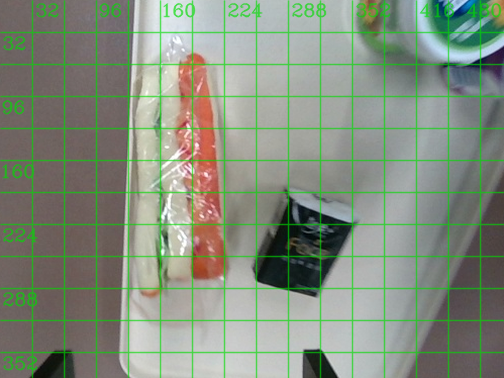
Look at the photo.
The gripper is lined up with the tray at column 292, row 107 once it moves 61 mm to the right and 115 mm up.
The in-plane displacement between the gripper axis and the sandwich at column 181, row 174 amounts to 11 mm to the left and 70 mm up.
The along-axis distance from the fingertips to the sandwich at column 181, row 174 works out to 78 mm.
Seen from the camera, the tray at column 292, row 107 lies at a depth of 269 mm.
